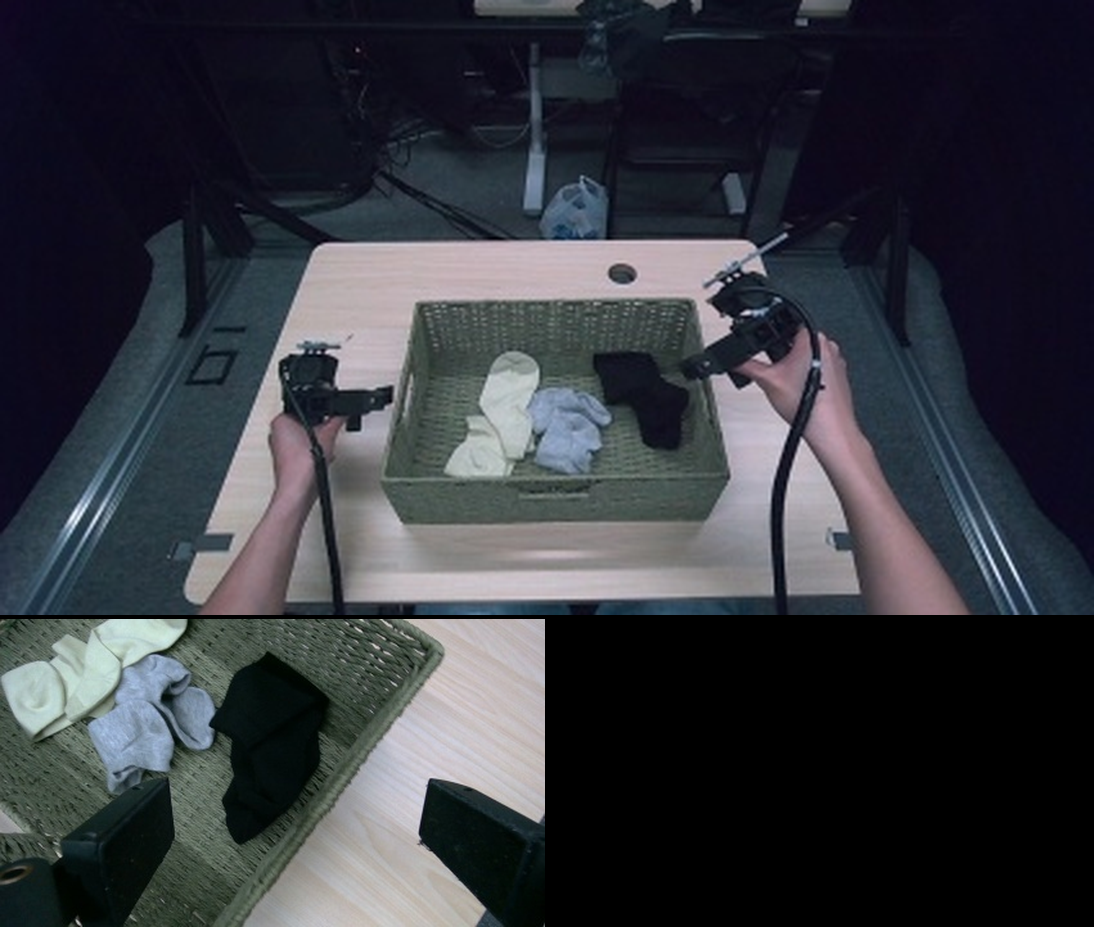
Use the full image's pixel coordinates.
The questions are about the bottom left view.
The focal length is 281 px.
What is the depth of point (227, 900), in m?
0.254
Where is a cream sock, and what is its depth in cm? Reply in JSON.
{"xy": [82, 672], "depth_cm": 28.2}
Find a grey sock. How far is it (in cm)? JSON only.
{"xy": [150, 723], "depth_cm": 25.6}
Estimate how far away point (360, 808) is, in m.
0.268
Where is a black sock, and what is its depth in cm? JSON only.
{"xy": [274, 741], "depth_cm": 24.1}
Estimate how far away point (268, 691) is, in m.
0.246
